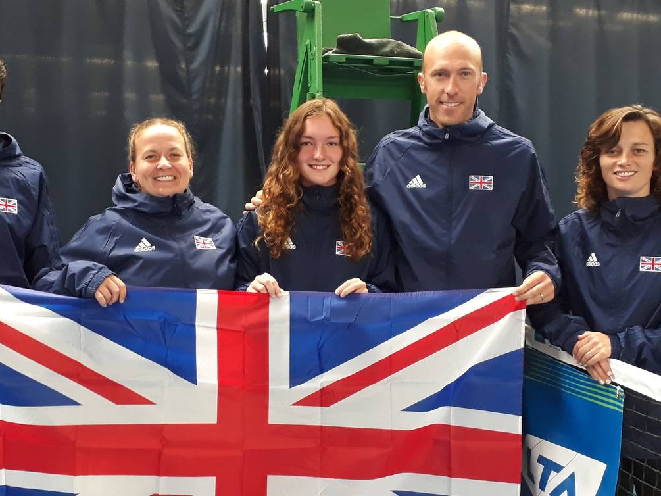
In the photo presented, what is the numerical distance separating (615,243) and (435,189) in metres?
0.63

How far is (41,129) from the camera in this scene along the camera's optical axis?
404 cm

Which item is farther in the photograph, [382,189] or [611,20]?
[611,20]

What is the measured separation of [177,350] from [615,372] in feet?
4.56

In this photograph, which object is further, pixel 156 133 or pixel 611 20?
pixel 611 20

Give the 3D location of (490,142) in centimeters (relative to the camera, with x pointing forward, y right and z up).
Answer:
(263, 59, 39)

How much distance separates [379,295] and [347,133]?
600mm

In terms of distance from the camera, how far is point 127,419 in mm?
2287

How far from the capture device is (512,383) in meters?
2.37

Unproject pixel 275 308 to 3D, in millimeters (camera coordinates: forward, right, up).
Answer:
(2366, -183, -204)

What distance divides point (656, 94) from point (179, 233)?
453 centimetres

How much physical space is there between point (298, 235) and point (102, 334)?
740 mm

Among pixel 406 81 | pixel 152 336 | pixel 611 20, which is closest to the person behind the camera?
pixel 152 336

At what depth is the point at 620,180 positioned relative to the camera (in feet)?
7.99

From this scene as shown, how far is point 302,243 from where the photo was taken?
2.48 metres

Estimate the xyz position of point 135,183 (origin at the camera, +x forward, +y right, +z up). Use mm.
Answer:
(2557, -712, 234)

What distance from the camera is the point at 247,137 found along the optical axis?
450 centimetres

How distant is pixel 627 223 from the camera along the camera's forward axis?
243cm

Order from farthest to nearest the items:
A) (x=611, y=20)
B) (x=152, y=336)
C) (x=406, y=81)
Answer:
(x=611, y=20), (x=406, y=81), (x=152, y=336)

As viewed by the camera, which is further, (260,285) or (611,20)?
(611,20)

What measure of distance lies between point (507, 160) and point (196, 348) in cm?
130

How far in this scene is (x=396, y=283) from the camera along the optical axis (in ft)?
8.64

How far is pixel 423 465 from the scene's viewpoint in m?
2.36
